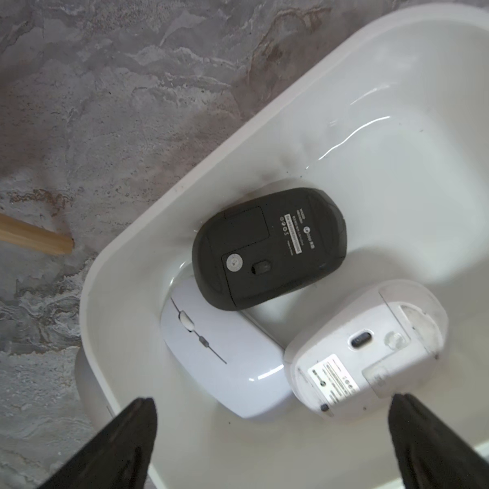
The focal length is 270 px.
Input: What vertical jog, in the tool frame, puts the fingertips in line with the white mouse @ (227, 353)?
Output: down: 50 mm
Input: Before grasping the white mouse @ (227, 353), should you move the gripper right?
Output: no
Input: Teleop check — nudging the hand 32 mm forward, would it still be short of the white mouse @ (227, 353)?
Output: yes
